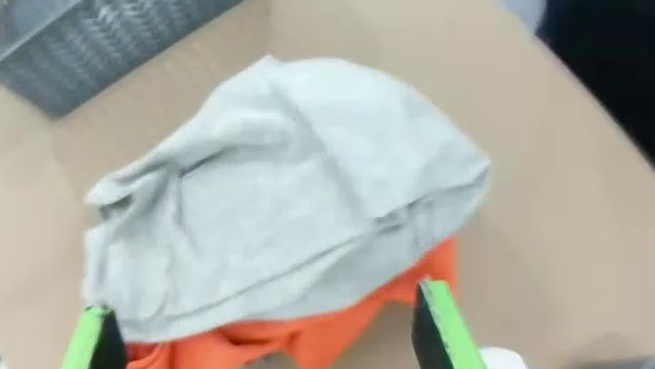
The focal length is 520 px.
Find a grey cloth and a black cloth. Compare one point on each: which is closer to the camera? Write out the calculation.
Grey cloth: at (316, 175), depth: about 32.5 cm
Black cloth: at (647, 7), depth: about 37.0 cm
Depths: 32.5 < 37.0
Closer: grey cloth
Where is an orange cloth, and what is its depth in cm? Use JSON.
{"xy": [190, 362], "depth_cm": 35.3}
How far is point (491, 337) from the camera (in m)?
0.374
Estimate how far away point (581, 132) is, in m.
0.414
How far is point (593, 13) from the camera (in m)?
0.449
